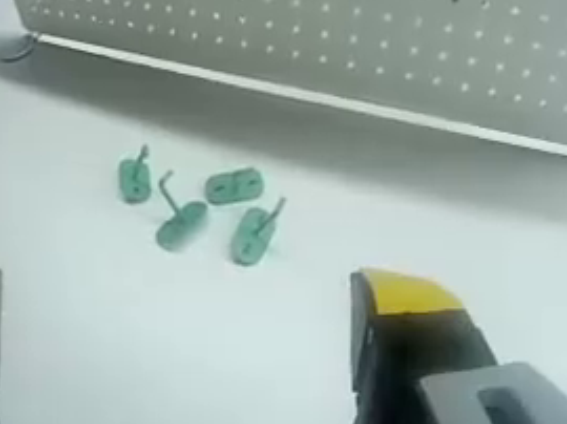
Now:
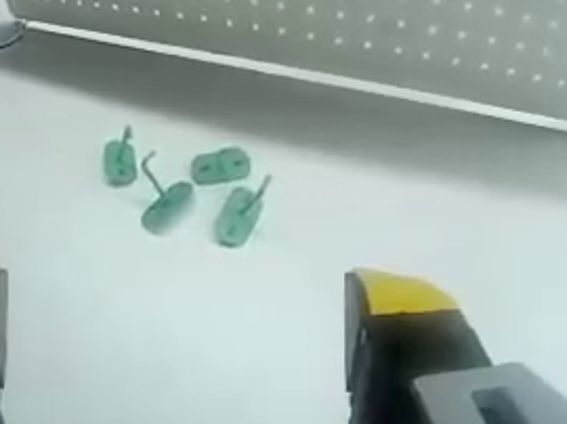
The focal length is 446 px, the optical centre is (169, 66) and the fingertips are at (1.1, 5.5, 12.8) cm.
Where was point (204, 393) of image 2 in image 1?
[215, 405]
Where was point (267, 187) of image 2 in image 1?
[281, 208]
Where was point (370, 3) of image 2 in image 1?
[384, 28]
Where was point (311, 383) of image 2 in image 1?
[315, 391]
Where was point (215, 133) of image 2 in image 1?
[228, 153]
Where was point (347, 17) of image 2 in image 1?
[360, 42]
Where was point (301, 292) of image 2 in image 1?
[308, 309]
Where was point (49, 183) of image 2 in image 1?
[62, 198]
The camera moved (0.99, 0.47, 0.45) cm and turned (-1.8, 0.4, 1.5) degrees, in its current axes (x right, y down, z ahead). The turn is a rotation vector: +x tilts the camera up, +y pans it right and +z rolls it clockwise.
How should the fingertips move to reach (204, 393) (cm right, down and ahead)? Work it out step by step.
Match in image 1: (215, 405)
Lens distortion: too large to triangulate
Estimated depth ≈ 20.2 cm
Right of the camera ≈ 2.0 cm
Down from the camera ≈ 18.5 cm
From the fingertips = (right, down, depth) - fingertips = (2.0, 18.5, 20.2) - (1.1, 5.5, 12.8) = (0.9, 13.0, 7.4) cm
Between the fingers? no
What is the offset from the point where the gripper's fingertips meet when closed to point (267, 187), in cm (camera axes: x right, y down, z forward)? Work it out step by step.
Match in image 1: (281, 208)
Lens distortion: too large to triangulate
Estimated depth ≈ 31.4 cm
Right of the camera ≈ 7.1 cm
Down from the camera ≈ 8.9 cm
From the fingertips = (right, down, depth) - fingertips = (7.1, 8.9, 31.4) - (1.1, 5.5, 12.8) = (6.0, 3.4, 18.6) cm
Between the fingers? no
